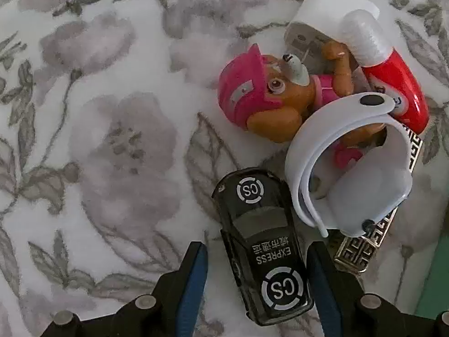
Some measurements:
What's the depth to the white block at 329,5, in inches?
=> Measured from the camera, the white block at 329,5 is 4.8 inches away.
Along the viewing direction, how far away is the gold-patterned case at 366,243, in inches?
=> The gold-patterned case at 366,243 appears at a camera distance of 4.9 inches.
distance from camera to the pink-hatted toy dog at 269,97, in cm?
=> The camera is separated from the pink-hatted toy dog at 269,97 by 11.0 centimetres.
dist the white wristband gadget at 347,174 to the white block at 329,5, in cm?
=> The Euclidean distance from the white wristband gadget at 347,174 to the white block at 329,5 measures 8.8 centimetres.
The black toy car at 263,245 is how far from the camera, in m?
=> From the lens, the black toy car at 263,245 is about 0.108 metres away.
